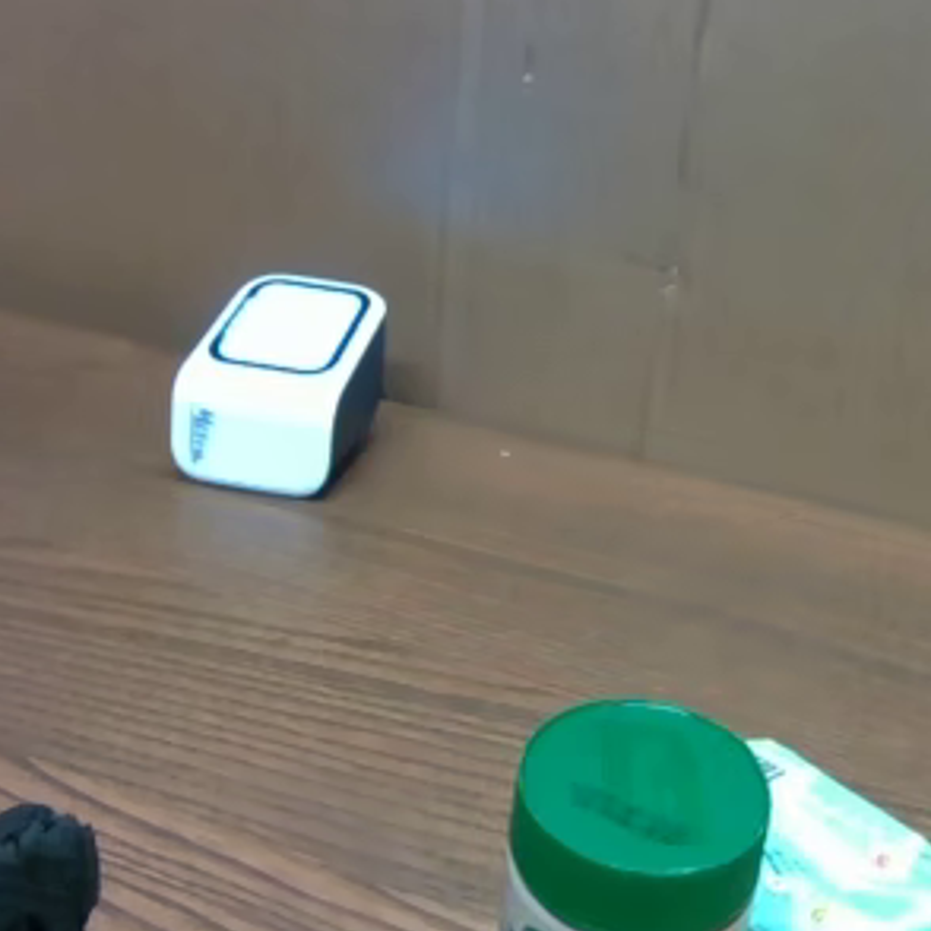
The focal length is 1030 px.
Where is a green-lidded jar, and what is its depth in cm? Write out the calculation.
Position in the image: (638, 834)
Opposite edges: (510, 871), (753, 893)
Size in the image = sqrt((753 - 510)^2 + (893 - 871)^2) = 244 px
True size ≈ 5.9 cm
Distance = focal length * true size / size in the image = 1030 * 5.9 / 244 = 24.9 cm
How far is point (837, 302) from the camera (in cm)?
59.2
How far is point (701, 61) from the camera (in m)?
0.566
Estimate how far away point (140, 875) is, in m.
0.315
